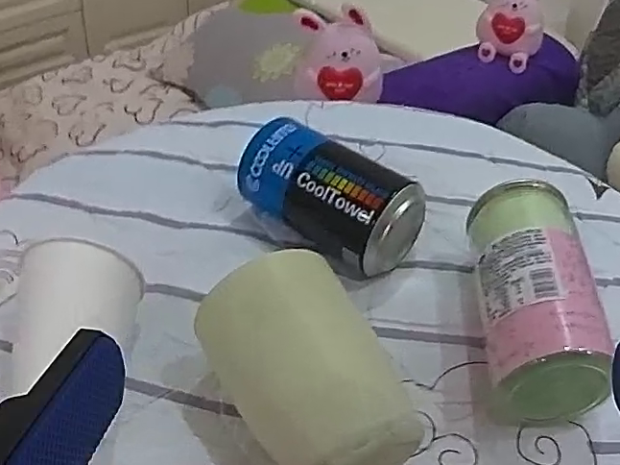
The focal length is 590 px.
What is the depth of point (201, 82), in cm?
128.6
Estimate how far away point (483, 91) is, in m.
0.90
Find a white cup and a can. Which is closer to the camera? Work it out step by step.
White cup: pixel (76, 283), depth ≈ 26.1 cm
Can: pixel (358, 209), depth ≈ 33.9 cm
Compare the depths: 26.1 < 33.9
Closer to the camera: white cup
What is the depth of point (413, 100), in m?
0.85
